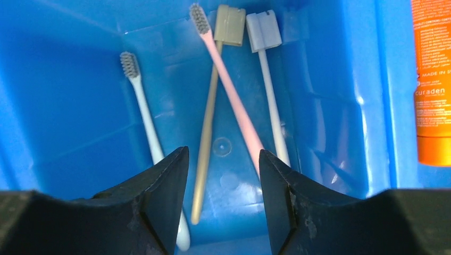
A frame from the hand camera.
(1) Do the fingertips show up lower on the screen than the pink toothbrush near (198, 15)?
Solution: yes
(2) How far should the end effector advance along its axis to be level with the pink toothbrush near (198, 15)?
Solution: ~3.3 inches
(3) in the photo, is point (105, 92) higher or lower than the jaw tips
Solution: higher
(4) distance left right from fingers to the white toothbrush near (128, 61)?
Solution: 2.9 inches left
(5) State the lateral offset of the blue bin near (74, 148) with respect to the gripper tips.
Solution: 3.0 inches left
